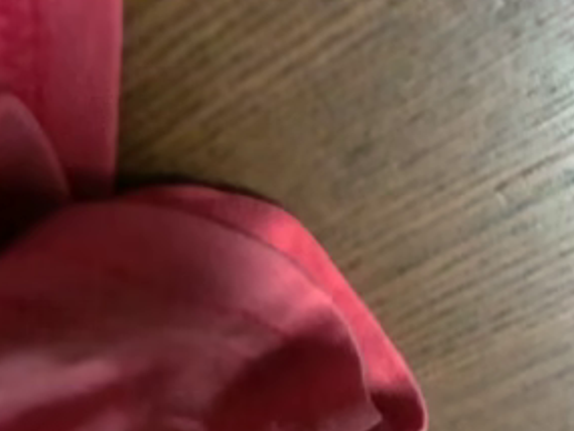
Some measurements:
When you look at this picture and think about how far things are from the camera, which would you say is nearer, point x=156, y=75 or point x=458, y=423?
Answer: Point x=156, y=75
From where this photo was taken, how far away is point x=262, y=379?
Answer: Roughly 0.089 m
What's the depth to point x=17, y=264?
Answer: Roughly 0.068 m
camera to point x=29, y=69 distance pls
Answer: Roughly 0.070 m
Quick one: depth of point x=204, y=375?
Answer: Roughly 0.088 m
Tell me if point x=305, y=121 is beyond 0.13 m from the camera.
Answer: No
